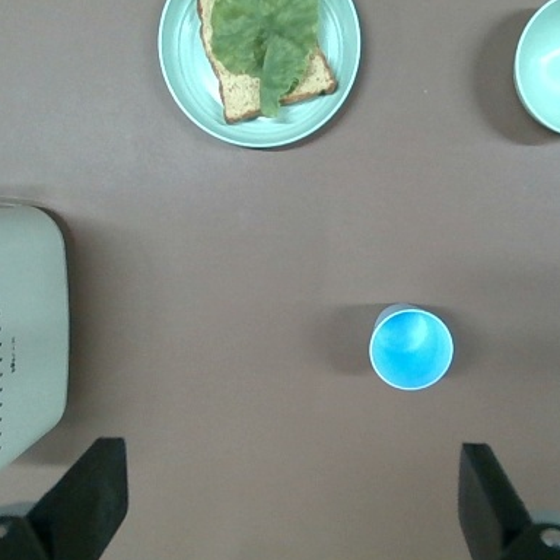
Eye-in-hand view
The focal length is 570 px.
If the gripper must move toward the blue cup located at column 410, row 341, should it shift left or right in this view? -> right
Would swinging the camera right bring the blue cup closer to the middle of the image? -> yes
